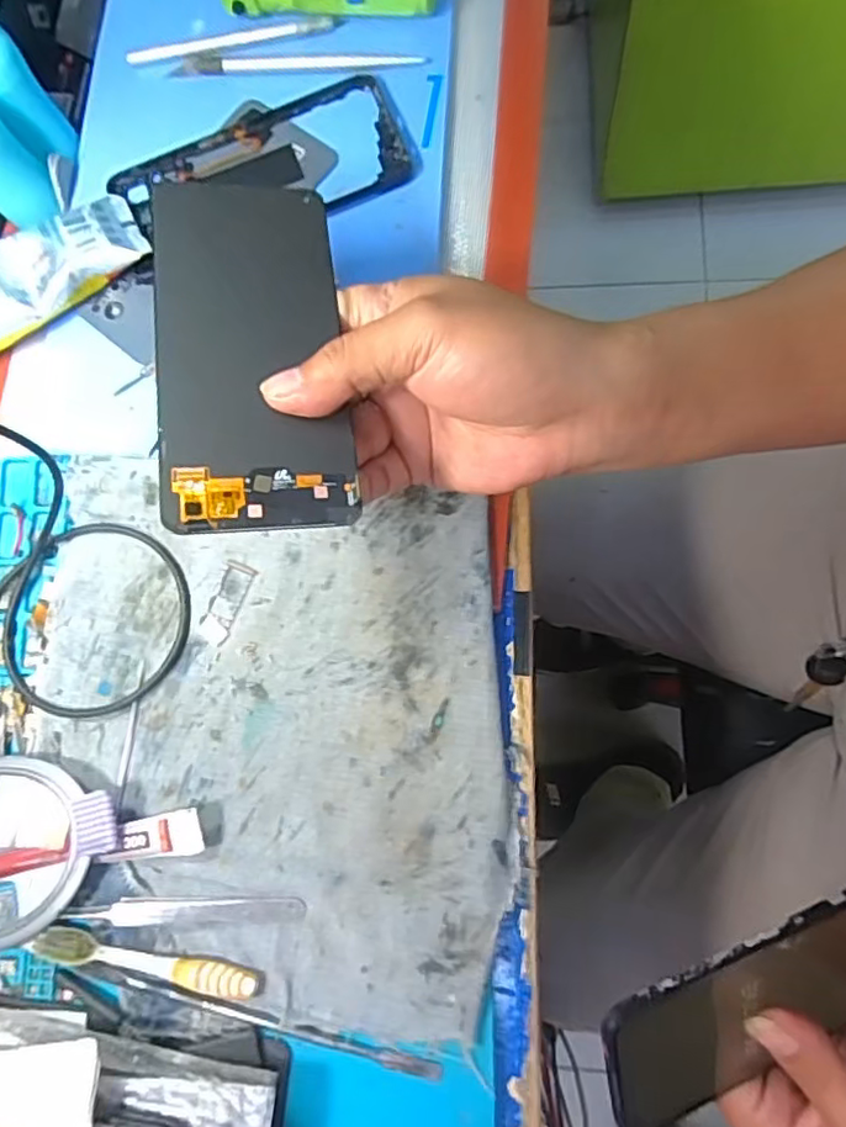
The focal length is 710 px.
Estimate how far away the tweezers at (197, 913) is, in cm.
31.4
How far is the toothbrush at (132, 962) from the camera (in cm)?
30.9
